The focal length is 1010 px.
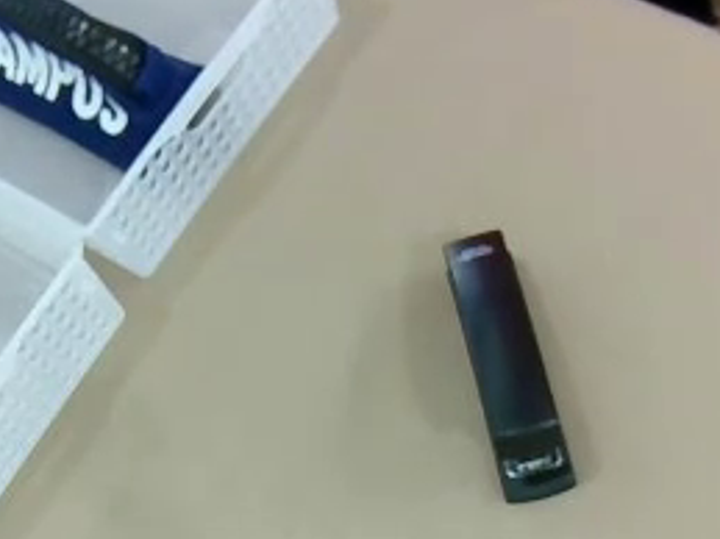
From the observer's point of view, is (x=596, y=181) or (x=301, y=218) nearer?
(x=596, y=181)

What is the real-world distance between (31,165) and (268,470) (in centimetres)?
25.8

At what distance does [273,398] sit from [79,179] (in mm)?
194

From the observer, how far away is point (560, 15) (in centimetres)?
55.1

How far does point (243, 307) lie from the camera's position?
0.517 metres

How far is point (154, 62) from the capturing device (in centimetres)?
52.1

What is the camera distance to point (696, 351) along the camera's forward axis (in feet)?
1.474

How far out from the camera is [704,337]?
45.2 cm

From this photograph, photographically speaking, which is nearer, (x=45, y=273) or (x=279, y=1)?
(x=279, y=1)

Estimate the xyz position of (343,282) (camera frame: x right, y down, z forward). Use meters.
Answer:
(-0.008, 0.006, 0.509)

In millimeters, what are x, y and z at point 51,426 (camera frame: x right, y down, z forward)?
(-163, 81, 513)

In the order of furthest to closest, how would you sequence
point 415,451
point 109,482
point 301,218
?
point 301,218, point 109,482, point 415,451

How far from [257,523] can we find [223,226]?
0.166m

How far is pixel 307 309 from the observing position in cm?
50.7

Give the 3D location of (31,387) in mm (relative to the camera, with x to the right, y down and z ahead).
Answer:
(-163, 57, 483)

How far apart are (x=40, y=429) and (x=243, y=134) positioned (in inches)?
7.65

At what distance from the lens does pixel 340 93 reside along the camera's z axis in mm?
564

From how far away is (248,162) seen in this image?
55.8 centimetres

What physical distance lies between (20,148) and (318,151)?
19.6 cm

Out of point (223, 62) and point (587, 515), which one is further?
point (223, 62)

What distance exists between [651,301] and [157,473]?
0.255 metres

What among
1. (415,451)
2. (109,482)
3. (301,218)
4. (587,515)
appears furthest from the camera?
(301,218)

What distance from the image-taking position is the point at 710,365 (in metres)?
0.445
